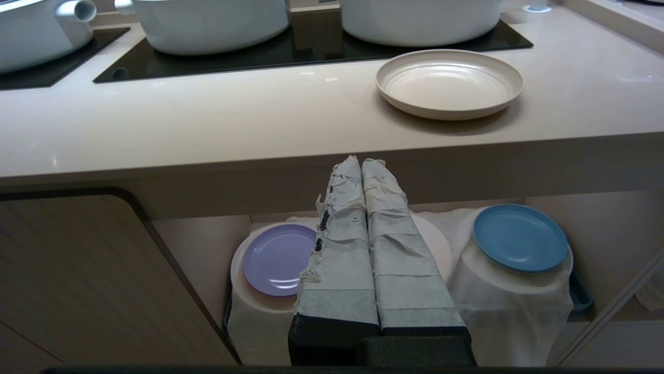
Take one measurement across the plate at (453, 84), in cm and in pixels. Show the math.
Physical span ≈ 19.7 cm
Opposite edges: (375, 81), (522, 88)
Apparent span = √((522 − 375)² + (88 − 81)²) = 147 px
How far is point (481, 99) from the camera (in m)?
0.471
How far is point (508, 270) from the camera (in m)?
0.733
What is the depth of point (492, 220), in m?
0.821
